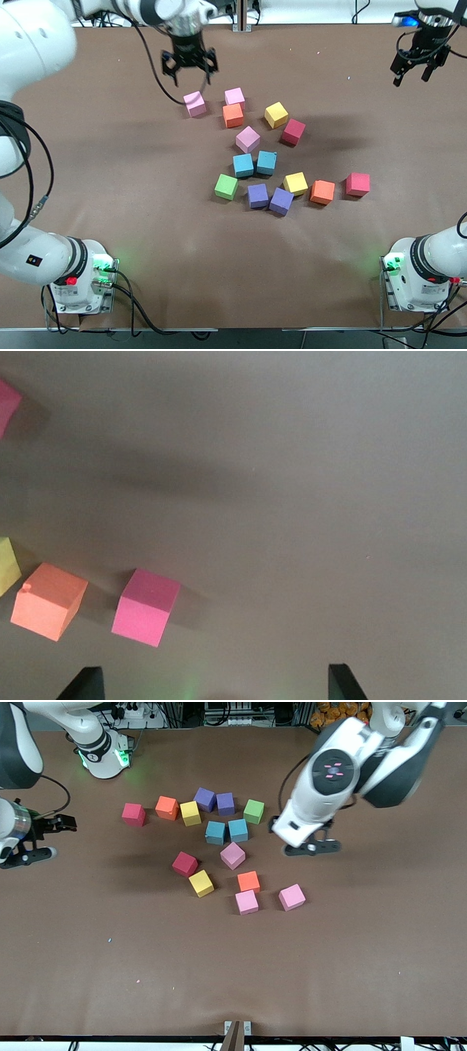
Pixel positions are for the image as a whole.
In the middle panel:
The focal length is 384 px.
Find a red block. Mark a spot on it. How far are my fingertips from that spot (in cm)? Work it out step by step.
Where the fingertips would meet: pixel (217, 670), depth ≈ 16.4 cm
Red block: pixel (146, 606), depth ≈ 44.0 cm
Ahead = object depth − fingertip depth = 44.0 − 16.4 = 27.6 cm
Right of the fingertips ≈ -9.9 cm
Down from the fingertips ≈ 2.8 cm
Distance = √(ahead² + right² + down²) = √(27.6² + (-9.9)² + 2.8²) = 29.5 cm
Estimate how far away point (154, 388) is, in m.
0.384
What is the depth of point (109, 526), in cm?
46.2
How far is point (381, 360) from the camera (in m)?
0.355
